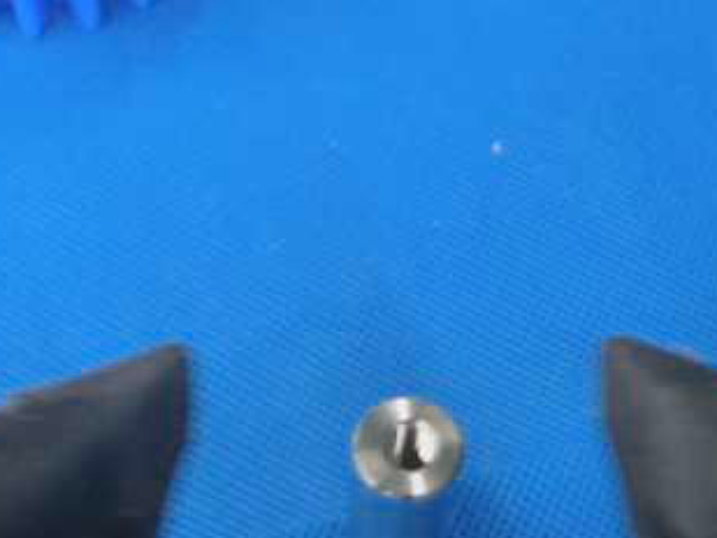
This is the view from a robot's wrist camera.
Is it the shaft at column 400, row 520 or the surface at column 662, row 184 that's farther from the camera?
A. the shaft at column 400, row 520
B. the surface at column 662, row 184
B
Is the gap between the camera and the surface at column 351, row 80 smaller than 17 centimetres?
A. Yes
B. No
B
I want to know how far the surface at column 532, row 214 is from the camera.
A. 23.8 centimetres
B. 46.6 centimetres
A
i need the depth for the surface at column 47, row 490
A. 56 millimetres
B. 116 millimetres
B
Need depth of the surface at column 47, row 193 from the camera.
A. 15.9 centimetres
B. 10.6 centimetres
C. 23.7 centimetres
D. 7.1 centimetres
C
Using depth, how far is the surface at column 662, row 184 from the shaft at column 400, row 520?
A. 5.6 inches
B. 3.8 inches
B
